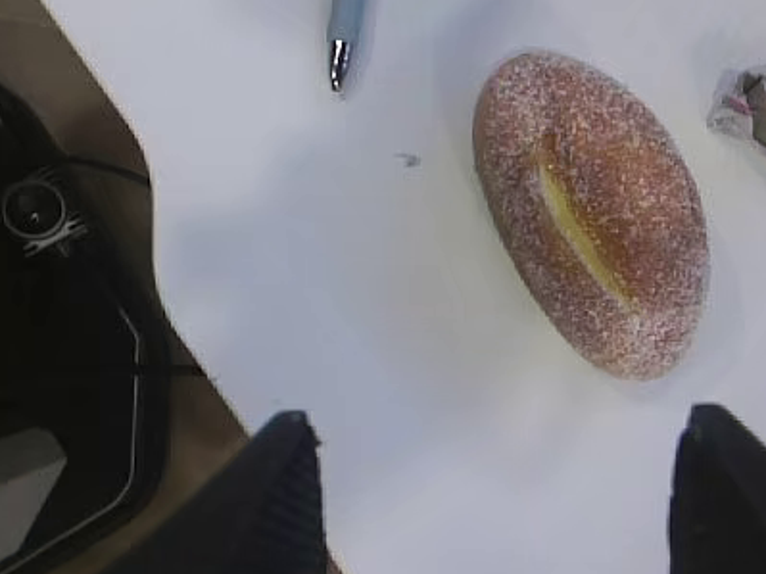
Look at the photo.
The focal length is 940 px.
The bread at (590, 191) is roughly 0.060m across.
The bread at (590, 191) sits 0.284m from the camera.
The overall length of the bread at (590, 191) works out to 0.113m.
